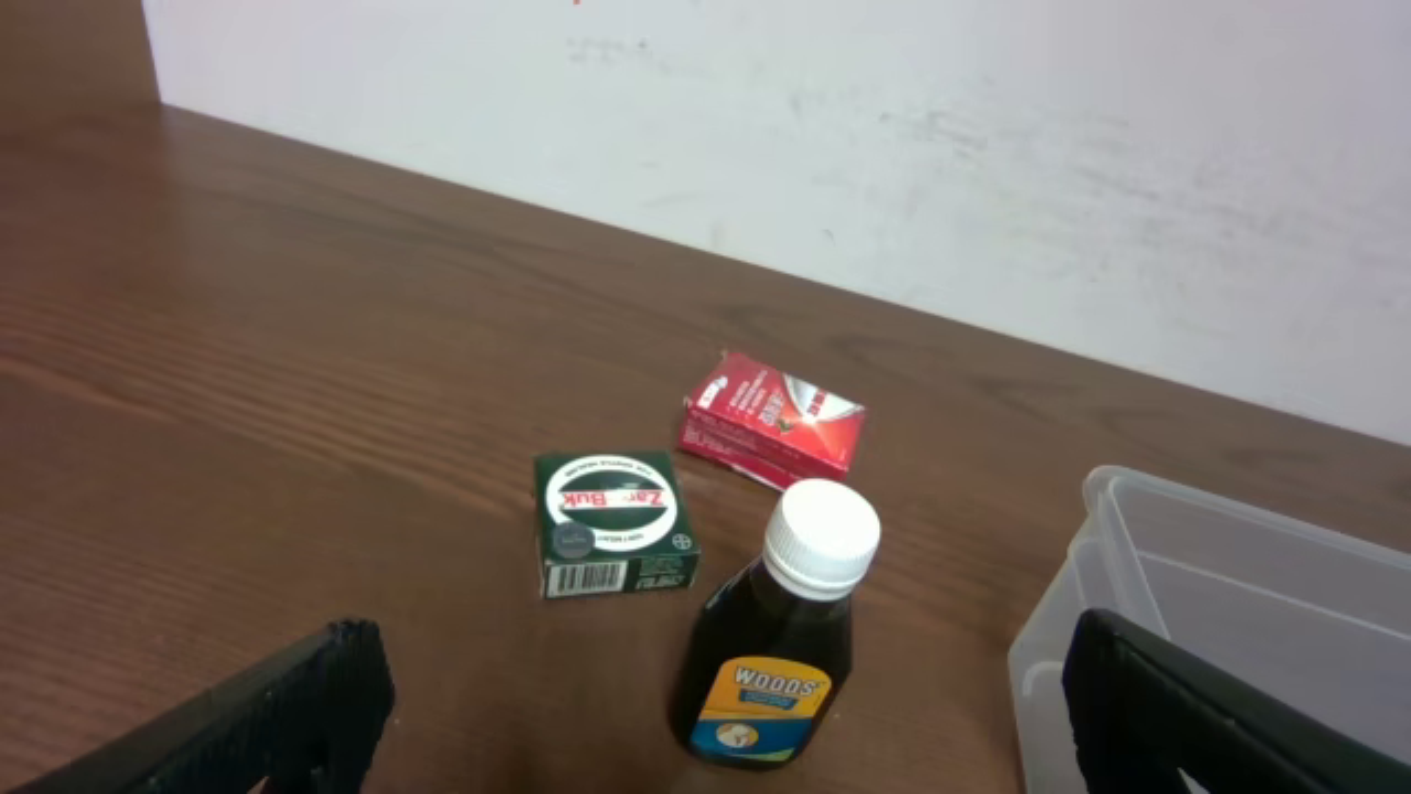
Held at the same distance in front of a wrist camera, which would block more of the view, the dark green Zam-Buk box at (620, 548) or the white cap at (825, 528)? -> the dark green Zam-Buk box
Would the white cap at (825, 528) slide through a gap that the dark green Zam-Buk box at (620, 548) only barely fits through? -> yes
